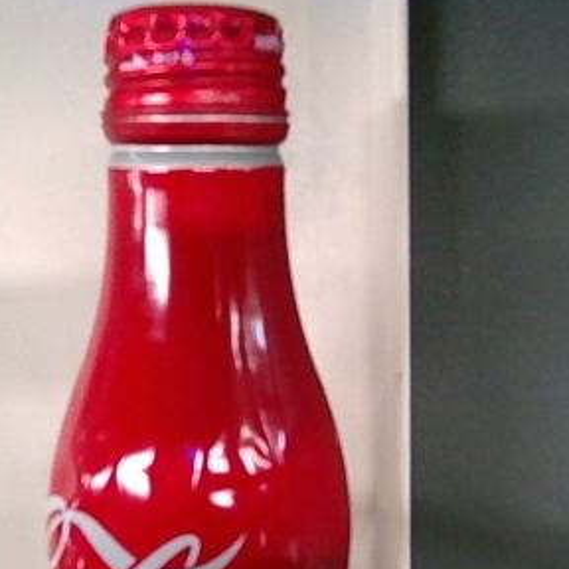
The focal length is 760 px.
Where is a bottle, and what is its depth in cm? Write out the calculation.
Position in the image: (200, 526)
Edges: (66, 415), (330, 415)
Apparent span = 330 - 66 = 264 px
Actual span: about 3.7 cm
Depth = focal length * actual span / apparent span = 760 * 3.7 / 264 = 10.7 cm
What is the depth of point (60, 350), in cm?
22.0
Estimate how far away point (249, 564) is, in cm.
10.0
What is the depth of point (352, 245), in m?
0.196
